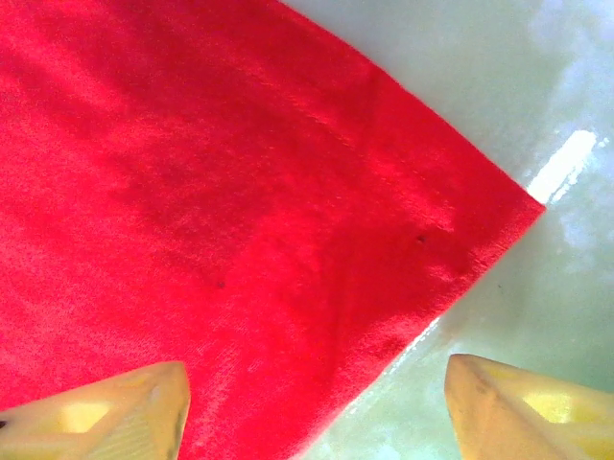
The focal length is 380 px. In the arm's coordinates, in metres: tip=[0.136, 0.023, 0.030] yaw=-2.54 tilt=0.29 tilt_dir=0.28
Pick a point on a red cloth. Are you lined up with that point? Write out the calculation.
Red cloth: at (231, 201)
Spot straight below the gripper: (333, 334)
Offset right in the image ≈ -0.029 m
Offset up in the image ≈ 0.039 m
Image right, in the arm's axes = (cos(yaw), sin(yaw)) = (cos(-2.54), sin(-2.54)) = (-0.824, -0.566)
Image up, in the arm's axes = (-sin(yaw), cos(yaw)) = (0.566, -0.824)
Move = offset right * image right + offset up * image up = -0.029 * (-0.824, -0.566) + 0.039 * (0.566, -0.824) = (0.046, -0.016) m
Goal = tip + move = (0.136, 0.023) + (0.046, -0.016) = (0.182, 0.007) m
Distance to move = sqrt(0.046^2 + (-0.016)^2) = 0.049 m
Lined up (within 0.02 m)? 0.049 >= 0.02, so no
